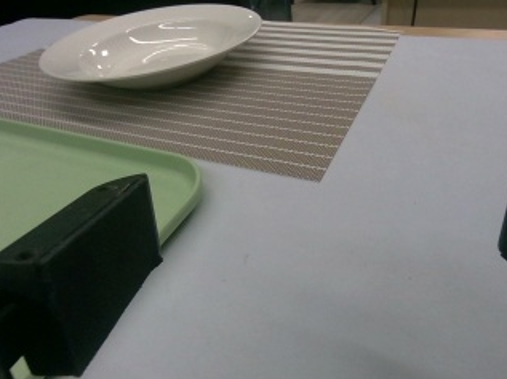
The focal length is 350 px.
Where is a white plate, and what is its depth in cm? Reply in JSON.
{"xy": [149, 48], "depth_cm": 39.7}
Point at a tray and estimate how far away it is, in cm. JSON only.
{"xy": [34, 165], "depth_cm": 24.4}
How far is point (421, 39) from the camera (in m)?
0.38
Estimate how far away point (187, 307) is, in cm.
15.5
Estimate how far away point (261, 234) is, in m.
0.18
